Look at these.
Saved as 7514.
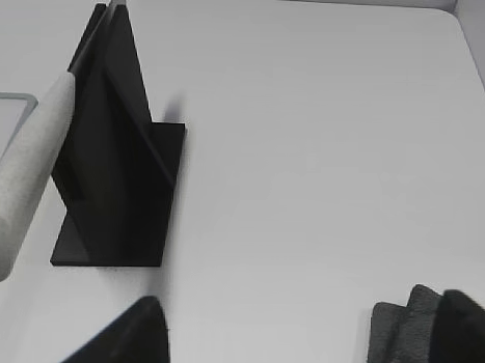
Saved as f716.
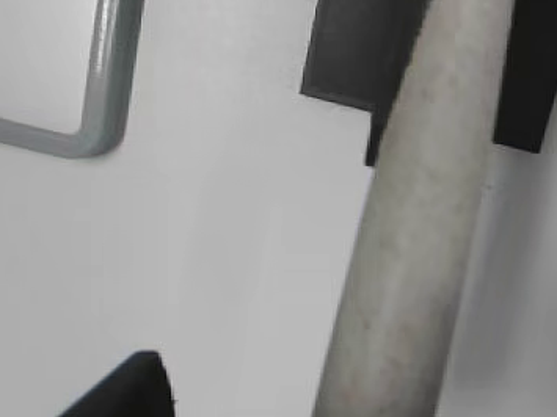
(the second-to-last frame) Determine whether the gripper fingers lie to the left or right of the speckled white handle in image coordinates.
right
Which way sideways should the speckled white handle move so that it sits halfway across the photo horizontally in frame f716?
left
